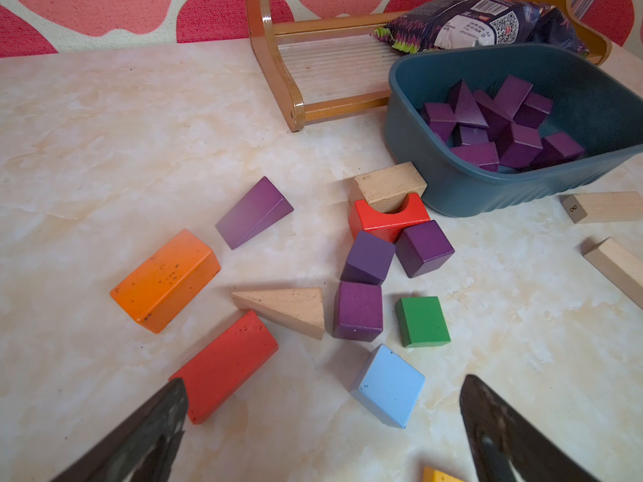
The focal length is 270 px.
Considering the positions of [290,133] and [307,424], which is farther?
[290,133]

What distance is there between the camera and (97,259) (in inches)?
8.15

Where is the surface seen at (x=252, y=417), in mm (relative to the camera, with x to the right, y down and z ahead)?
(-42, 102, 168)

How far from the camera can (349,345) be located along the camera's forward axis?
19.3 cm

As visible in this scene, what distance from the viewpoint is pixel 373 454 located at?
165 millimetres

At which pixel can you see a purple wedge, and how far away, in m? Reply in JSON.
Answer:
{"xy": [253, 213], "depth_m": 0.222}

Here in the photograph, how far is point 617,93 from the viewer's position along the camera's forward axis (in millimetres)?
266

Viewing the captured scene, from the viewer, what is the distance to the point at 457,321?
20.9cm

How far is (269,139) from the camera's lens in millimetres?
287

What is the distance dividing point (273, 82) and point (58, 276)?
0.871 feet

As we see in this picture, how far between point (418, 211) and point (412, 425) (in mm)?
142

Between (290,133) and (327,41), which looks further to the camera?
(327,41)

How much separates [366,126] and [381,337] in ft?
0.73

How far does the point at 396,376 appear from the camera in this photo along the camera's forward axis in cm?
15.8

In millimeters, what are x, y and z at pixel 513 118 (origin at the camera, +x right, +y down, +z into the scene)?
(216, -129, 302)

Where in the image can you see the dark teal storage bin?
(525, 191)

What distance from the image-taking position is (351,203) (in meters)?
0.25

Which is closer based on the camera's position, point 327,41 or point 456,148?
point 456,148

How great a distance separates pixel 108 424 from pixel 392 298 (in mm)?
198
